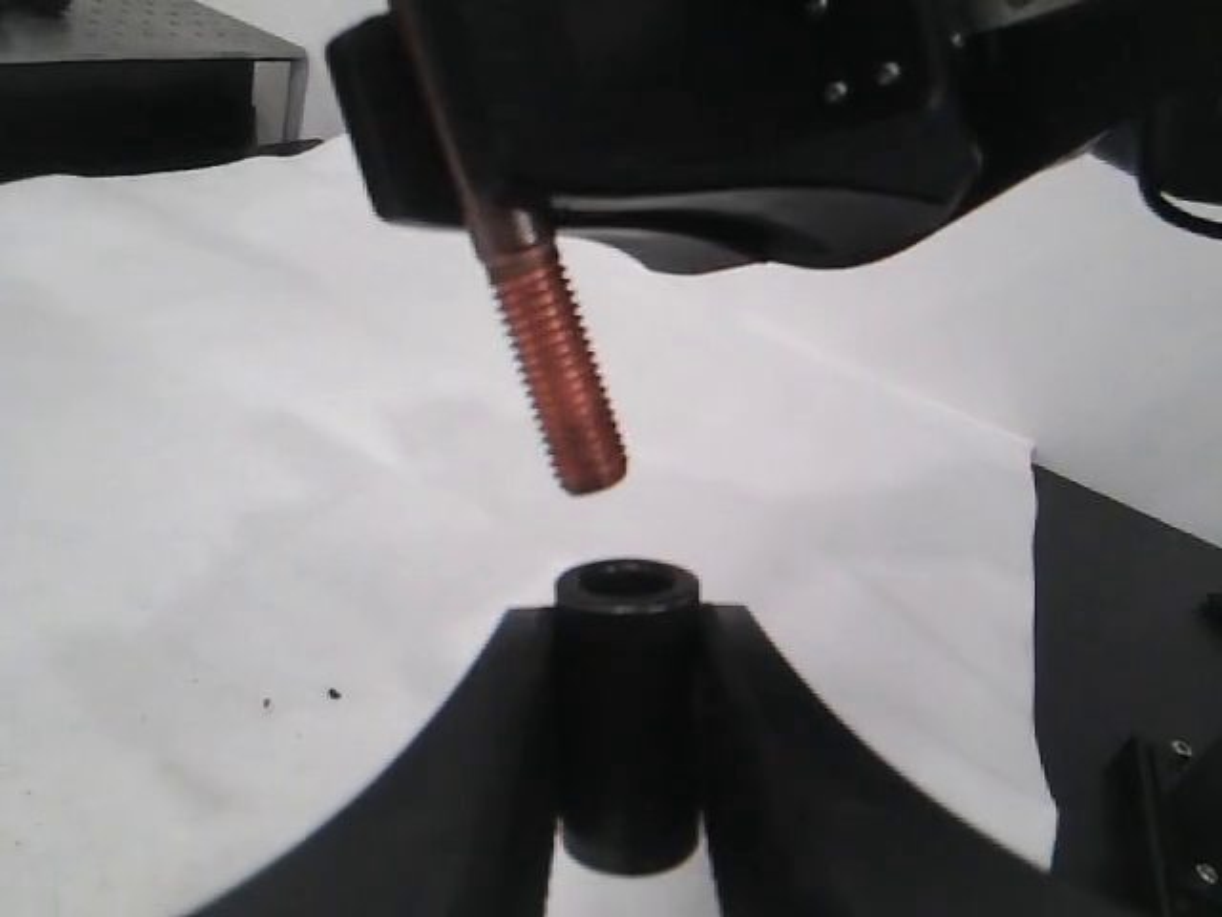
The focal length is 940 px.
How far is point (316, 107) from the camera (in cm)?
83.2
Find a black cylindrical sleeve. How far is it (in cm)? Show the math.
Pixel: (627, 736)
Edge pixels: (627, 558), (627, 875)
Size in pixels = 875 - 558 = 317 px
Actual size ≈ 3.6 cm
Depth = focal length * actual size / size in pixels = 940 * 3.6 / 317 = 10.7 cm
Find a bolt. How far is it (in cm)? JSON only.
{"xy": [558, 375], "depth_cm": 10.1}
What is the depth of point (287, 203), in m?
0.629
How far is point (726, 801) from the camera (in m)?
0.094
